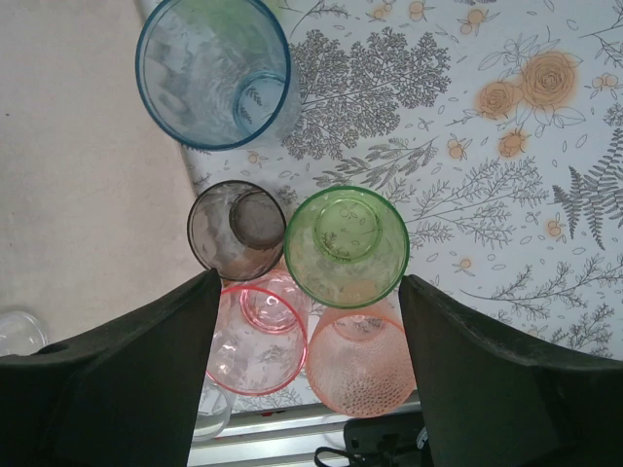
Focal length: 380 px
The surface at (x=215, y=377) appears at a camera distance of 28.2 cm.
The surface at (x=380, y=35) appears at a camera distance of 31.4 cm.
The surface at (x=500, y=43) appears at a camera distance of 30.6 cm.
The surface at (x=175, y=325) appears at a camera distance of 10.2 cm.
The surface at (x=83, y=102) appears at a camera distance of 34.4 cm.
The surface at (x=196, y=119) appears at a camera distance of 24.4 cm.
